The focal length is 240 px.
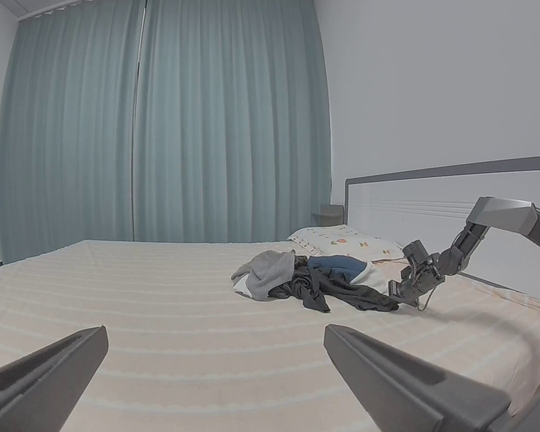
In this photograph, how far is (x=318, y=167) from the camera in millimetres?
2086

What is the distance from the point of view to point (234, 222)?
1921 millimetres

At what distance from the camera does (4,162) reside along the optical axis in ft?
4.432

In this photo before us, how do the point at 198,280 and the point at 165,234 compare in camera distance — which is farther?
the point at 165,234

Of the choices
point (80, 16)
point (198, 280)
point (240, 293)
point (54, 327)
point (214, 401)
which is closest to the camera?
point (214, 401)

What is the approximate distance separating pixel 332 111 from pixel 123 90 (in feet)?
6.030

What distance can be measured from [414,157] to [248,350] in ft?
3.940

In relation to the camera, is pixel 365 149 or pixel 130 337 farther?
pixel 365 149

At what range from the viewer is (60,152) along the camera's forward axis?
59.92 inches

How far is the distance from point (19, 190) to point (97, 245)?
1311 millimetres

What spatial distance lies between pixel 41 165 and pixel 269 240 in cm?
221.3

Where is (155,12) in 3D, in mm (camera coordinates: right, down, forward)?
(-961, -1959, 1618)

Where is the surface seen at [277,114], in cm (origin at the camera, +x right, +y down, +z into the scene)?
(8.5, -85.9, 195.4)

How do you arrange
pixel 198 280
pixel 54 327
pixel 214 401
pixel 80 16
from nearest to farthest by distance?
pixel 214 401
pixel 54 327
pixel 198 280
pixel 80 16

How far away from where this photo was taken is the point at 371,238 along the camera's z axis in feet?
4.051

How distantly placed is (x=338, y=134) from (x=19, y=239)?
10.271ft

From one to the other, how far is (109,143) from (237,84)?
47.47 inches

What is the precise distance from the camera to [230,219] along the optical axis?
1.911 metres

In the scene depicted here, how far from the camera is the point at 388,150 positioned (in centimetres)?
135.8

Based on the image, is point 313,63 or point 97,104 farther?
point 313,63

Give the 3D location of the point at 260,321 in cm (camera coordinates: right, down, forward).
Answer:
(-1.7, 26.9, 58.2)

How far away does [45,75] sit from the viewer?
1397 millimetres

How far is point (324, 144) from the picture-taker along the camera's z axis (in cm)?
207.7
